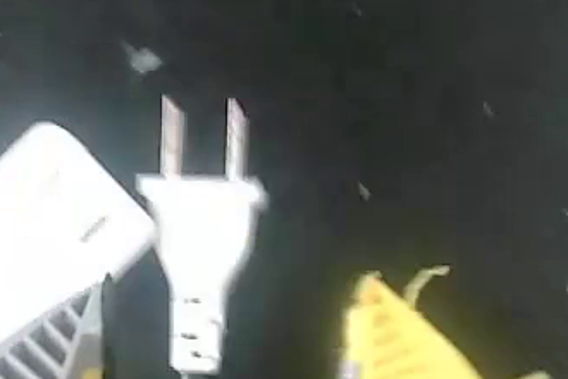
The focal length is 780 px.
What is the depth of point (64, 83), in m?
0.179
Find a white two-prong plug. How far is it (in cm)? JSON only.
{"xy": [202, 212], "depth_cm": 17.2}
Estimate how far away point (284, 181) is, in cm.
17.7
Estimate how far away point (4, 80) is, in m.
0.178
